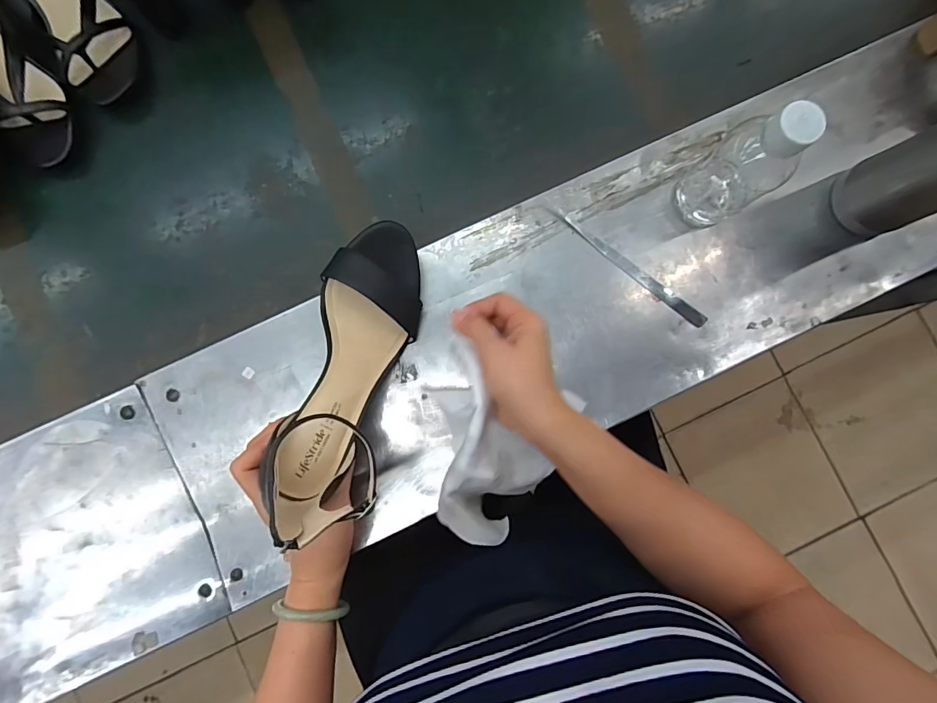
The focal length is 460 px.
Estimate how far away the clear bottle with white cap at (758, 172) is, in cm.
37.6
